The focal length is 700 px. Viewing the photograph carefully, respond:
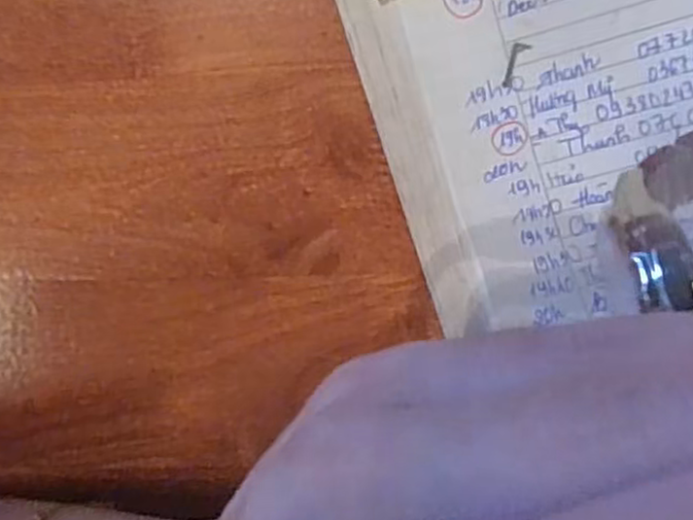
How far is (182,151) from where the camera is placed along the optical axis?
208 millimetres

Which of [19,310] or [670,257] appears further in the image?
[19,310]

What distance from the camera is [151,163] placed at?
210 mm

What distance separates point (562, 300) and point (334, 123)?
80 mm

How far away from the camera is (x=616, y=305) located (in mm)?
194

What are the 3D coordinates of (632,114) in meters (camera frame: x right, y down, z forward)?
(0.077, -0.040, 0.188)

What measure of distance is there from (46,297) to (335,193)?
9.8cm

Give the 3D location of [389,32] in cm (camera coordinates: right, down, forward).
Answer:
(1.2, -6.5, 19.1)

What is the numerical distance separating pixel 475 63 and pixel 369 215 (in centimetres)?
5.3

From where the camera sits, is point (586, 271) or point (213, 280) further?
point (213, 280)

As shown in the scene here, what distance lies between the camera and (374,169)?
8.06 inches

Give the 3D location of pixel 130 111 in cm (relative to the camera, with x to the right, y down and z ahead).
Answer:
(-6.6, -4.6, 20.7)

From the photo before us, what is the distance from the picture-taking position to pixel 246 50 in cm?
20.0

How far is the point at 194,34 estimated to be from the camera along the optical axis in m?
0.20

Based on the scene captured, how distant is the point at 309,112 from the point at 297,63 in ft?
0.05

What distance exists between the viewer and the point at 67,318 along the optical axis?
223 millimetres

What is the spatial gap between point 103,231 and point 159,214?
0.75 inches

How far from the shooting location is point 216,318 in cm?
21.8

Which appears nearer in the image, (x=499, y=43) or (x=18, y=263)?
(x=499, y=43)

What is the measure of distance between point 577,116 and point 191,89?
11.2 cm

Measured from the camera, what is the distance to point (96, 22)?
0.20m
